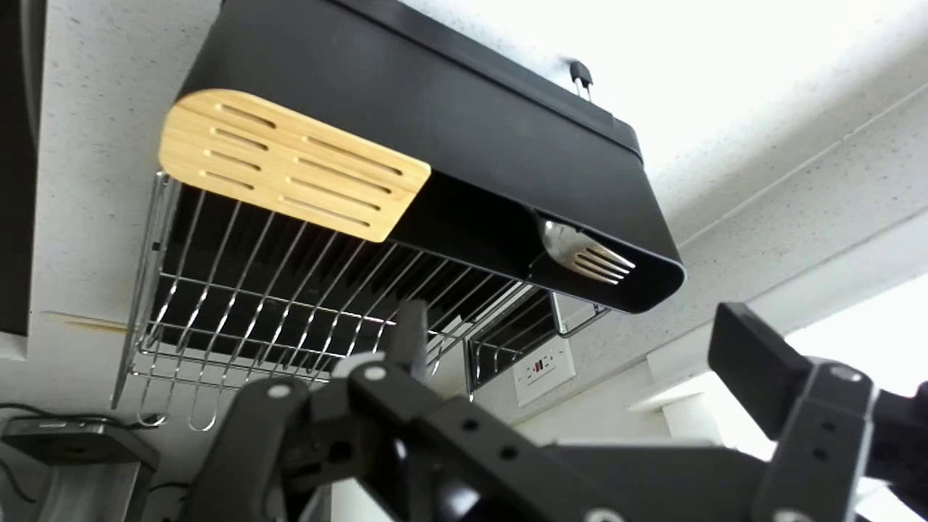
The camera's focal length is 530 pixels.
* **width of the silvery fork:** 2 cm.
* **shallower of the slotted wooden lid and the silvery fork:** The slotted wooden lid.
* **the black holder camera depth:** 28 cm.
